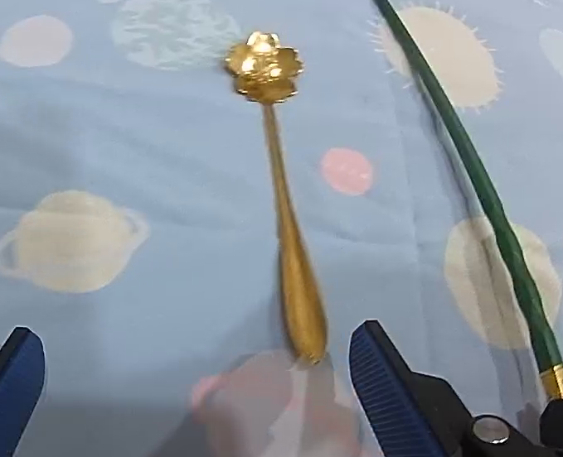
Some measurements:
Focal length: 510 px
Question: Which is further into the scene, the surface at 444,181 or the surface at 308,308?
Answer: The surface at 444,181

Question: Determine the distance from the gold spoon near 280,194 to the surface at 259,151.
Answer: 0.7 in

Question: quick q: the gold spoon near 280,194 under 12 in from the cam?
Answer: Yes

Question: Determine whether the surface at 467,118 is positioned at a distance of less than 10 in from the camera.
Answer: Yes

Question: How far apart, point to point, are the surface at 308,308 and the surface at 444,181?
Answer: 3.0 in

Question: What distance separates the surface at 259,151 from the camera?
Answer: 6.7 in

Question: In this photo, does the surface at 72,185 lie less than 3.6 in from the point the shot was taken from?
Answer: No

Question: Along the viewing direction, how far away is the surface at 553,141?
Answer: 8.4 in

